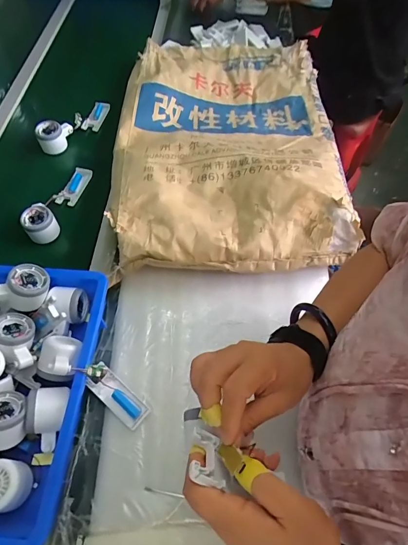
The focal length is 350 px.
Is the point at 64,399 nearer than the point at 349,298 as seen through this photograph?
No

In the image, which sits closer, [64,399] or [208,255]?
[64,399]

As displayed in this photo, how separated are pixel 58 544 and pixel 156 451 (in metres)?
0.157

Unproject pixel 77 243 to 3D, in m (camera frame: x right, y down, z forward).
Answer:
(-0.276, -0.063, 0.767)

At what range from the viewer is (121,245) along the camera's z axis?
0.602 m

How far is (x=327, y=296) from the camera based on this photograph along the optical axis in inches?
16.05

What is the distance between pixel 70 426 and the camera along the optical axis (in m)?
0.488

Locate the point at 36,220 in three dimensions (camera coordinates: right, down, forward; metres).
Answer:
(-0.319, -0.099, 0.668)

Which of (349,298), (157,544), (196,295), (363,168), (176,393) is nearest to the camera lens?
(349,298)

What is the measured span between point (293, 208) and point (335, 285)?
247mm

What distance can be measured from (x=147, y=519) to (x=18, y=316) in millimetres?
339

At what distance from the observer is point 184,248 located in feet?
1.972

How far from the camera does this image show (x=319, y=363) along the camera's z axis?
34.8cm

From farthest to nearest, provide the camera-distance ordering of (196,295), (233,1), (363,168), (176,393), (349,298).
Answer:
(363,168), (233,1), (196,295), (176,393), (349,298)

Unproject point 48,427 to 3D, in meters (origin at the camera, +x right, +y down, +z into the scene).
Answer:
(-0.212, 0.212, 0.481)

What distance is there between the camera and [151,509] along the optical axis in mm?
467

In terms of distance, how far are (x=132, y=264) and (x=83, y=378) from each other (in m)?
0.205

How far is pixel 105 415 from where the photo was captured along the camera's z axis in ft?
1.705

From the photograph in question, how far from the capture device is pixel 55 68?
1.137 metres

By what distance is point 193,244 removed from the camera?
60.0 centimetres

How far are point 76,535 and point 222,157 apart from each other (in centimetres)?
64.2

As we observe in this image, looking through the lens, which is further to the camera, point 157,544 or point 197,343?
point 197,343

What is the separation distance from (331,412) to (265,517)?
0.108 meters
